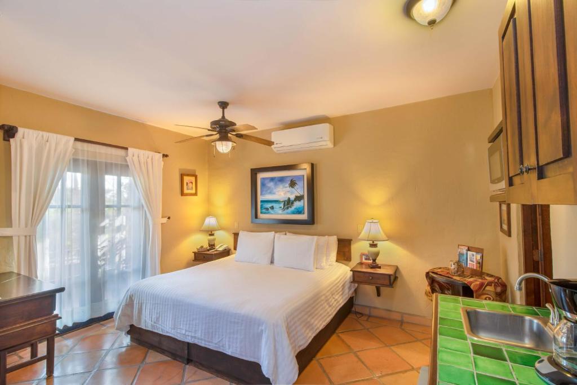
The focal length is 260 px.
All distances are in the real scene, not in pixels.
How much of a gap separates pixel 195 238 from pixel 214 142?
224cm

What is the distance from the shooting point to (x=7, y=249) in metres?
2.48

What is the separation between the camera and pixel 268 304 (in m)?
2.07

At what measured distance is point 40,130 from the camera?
8.92 feet

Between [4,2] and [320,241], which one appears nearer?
[4,2]

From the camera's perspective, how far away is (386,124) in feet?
10.7

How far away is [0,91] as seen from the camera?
246 cm

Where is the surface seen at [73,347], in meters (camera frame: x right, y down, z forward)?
(-2.15, 1.55, 2.60)

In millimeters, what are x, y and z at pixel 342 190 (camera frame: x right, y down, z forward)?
(738, -31, 3529)

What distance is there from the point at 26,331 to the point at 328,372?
2376mm

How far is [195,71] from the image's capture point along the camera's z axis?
2.29 metres

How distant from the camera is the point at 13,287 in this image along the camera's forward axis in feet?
6.77

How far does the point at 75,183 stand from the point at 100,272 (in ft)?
3.58

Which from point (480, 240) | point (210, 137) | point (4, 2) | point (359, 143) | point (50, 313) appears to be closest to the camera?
point (4, 2)

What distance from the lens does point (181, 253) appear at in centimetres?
420

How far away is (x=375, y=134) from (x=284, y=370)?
2747mm

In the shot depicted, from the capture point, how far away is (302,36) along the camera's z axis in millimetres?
1804

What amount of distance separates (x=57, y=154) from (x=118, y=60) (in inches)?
57.0

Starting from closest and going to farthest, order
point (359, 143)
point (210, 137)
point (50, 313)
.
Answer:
1. point (50, 313)
2. point (359, 143)
3. point (210, 137)

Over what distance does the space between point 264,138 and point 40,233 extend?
2896mm

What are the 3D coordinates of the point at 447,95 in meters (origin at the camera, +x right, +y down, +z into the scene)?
(1.80, -1.09, 2.93)

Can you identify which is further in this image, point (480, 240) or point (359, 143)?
point (359, 143)

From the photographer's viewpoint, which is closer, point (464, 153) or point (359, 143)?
point (464, 153)
